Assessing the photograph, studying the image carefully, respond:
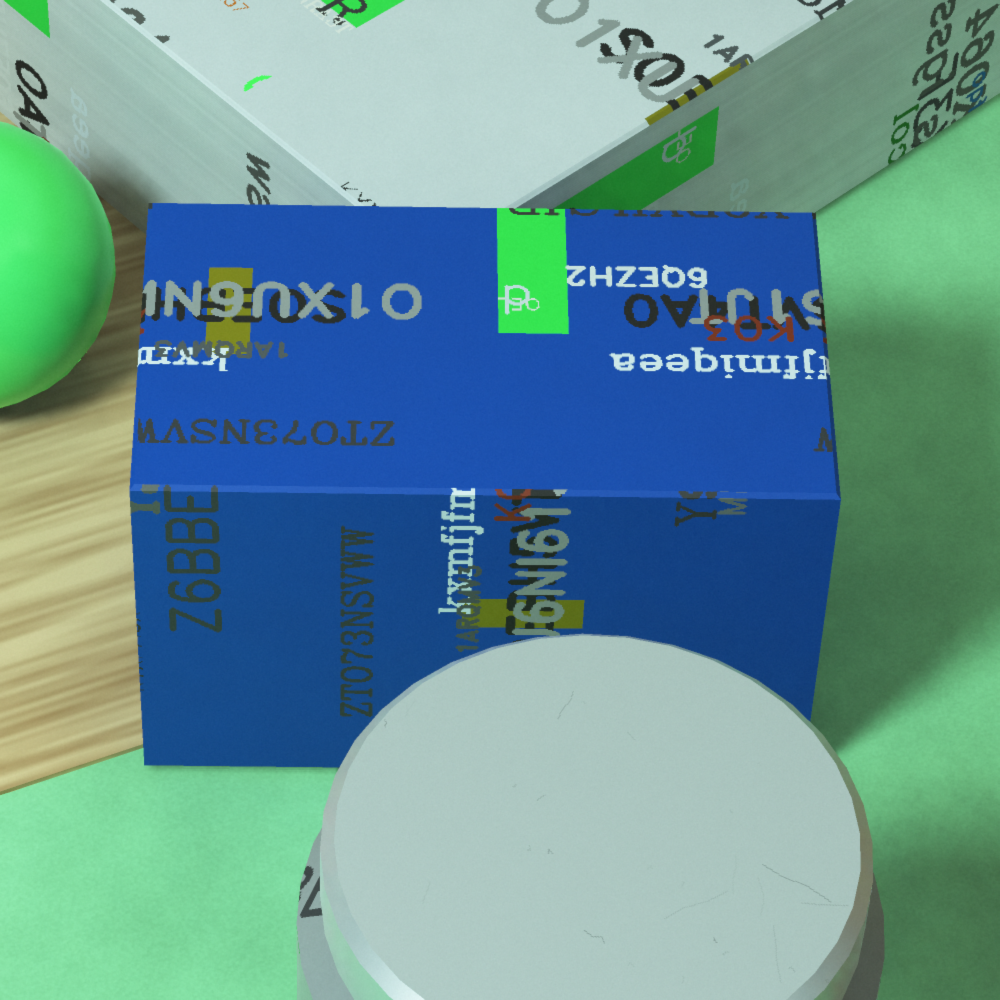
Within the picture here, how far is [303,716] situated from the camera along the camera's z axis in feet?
2.437

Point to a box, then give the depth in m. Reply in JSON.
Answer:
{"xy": [466, 455], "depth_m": 0.704}

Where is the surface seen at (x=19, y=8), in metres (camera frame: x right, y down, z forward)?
(-0.098, -0.100, 0.837)

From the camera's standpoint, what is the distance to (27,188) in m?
0.777

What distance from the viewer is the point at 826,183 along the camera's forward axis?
2.793ft

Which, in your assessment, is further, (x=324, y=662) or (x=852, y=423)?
(x=852, y=423)

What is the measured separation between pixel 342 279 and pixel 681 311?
0.060 meters

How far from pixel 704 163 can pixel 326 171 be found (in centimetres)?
8.1

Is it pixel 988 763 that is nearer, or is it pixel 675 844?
pixel 675 844

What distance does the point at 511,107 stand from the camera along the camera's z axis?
790mm

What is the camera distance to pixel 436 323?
72.4 centimetres

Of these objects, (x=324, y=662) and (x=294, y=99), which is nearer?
(x=324, y=662)

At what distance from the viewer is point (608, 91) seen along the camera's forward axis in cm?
79.4

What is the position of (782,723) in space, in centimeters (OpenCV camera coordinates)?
(4.2, 3.3, 60.9)

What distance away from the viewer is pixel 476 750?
60.4 cm

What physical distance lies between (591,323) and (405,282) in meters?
0.034

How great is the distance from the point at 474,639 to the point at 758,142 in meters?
0.146

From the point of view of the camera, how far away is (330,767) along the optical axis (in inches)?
29.78
